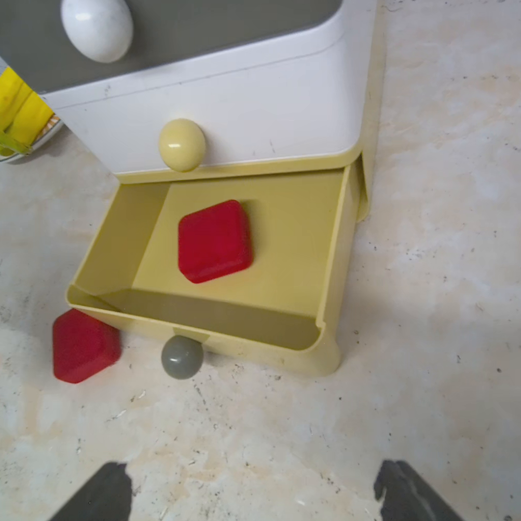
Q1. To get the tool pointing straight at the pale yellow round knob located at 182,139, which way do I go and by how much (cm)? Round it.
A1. 4 cm to the left and 6 cm up to line up with the pale yellow round knob located at 182,139.

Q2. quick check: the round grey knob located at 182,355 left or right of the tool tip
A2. Going by the photo, left.

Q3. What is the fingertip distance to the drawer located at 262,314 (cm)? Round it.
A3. It's 16 cm.

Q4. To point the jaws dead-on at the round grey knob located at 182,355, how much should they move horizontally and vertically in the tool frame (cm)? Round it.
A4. The alignment correction needed for the round grey knob located at 182,355 in the gripper's own frame is 5 cm to the left and 6 cm down.

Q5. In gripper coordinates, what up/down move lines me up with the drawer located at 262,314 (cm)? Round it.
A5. The TCP, moving up or down in the gripper's frame to center on the drawer located at 262,314, needs to go 6 cm down.

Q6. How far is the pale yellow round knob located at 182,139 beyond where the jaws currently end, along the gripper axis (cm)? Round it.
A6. 15 cm or so.

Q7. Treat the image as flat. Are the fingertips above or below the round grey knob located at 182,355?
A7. The fingertips appear below the round grey knob located at 182,355 in the image.

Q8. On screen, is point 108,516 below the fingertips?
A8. Yes.

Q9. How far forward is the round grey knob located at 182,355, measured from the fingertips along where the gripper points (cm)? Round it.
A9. The round grey knob located at 182,355: 12 cm.

